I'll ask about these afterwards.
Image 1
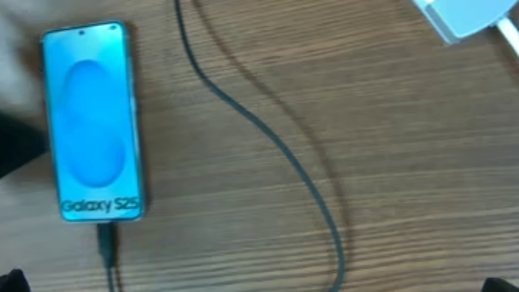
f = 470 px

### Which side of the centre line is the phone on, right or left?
Left

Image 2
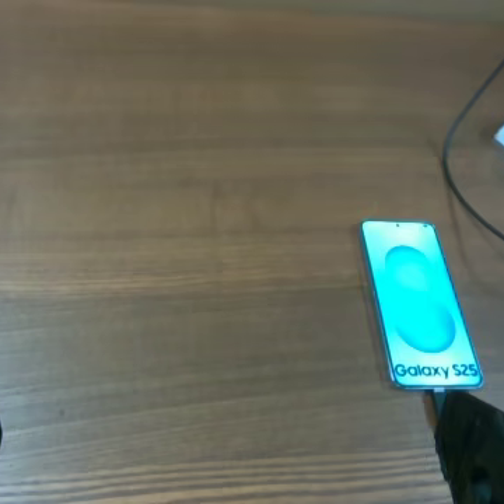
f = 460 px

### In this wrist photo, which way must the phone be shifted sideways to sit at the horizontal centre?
Left

